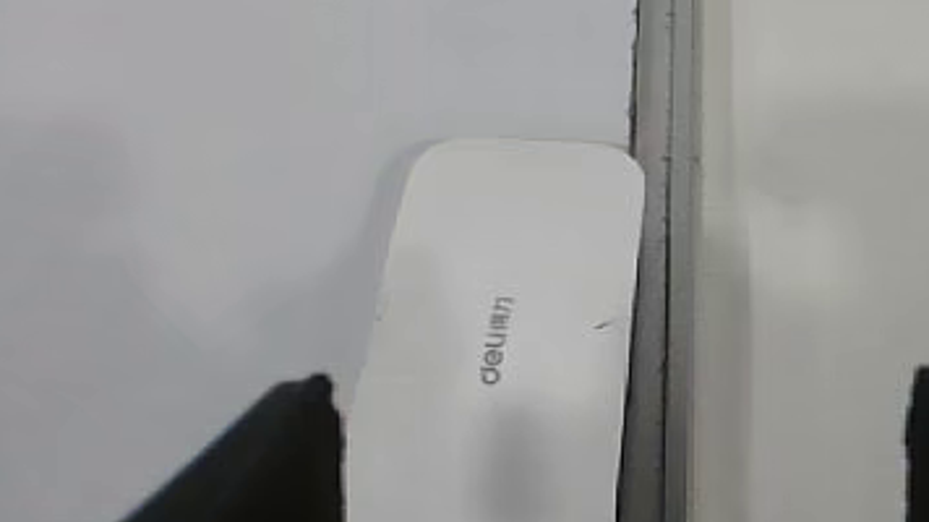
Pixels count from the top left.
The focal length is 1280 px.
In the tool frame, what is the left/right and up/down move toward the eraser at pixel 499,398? 0.024 meters to the left / 0.090 meters down
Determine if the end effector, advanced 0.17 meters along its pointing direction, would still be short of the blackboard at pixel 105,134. yes
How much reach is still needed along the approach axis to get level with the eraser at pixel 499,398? 0.146 meters
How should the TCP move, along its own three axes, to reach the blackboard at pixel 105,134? 0.145 meters to the left / 0.068 meters down / 0.254 meters forward
